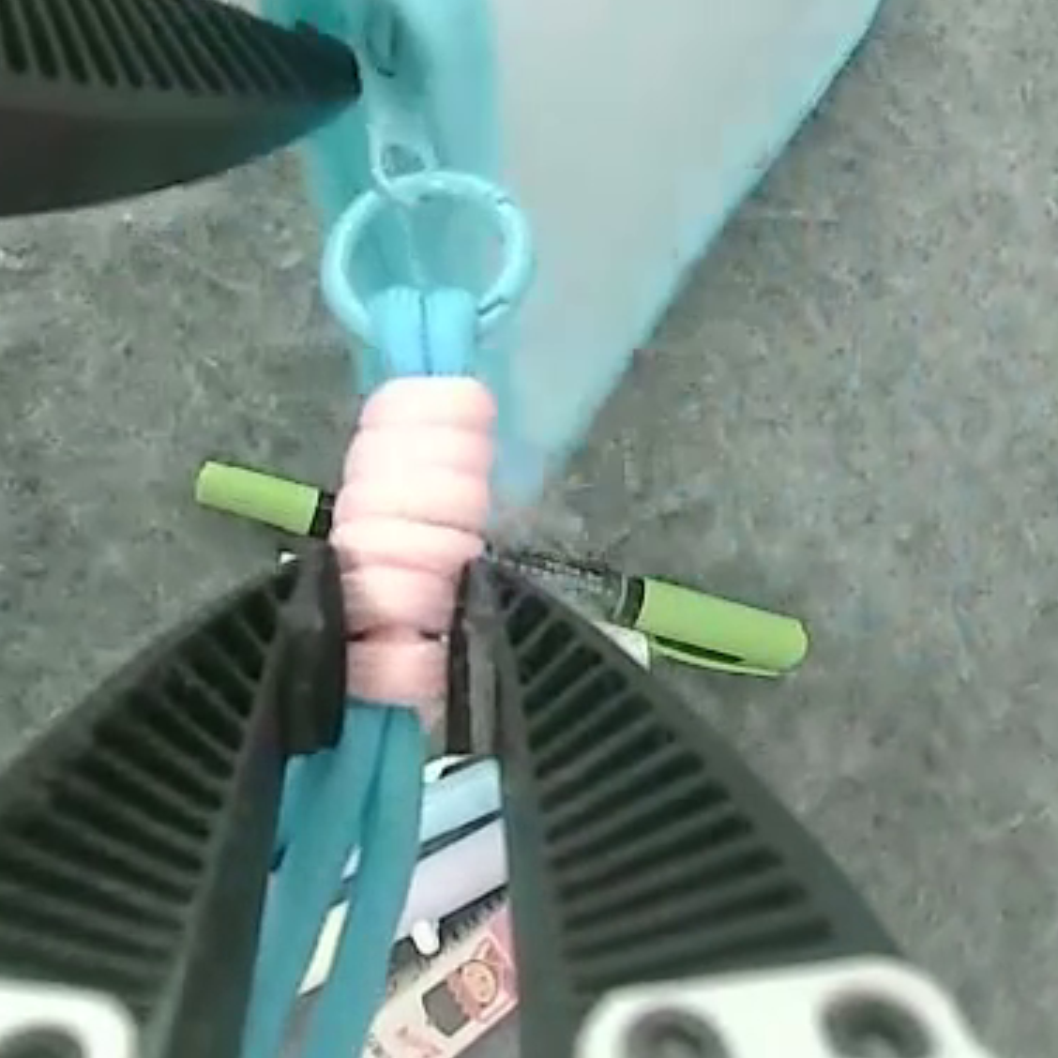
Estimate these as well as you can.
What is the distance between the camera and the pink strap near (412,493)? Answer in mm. 138 millimeters
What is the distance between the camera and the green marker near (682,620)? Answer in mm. 286 millimeters
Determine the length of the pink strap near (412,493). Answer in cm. 3.5 centimeters
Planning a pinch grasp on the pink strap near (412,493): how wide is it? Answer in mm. 16 millimeters
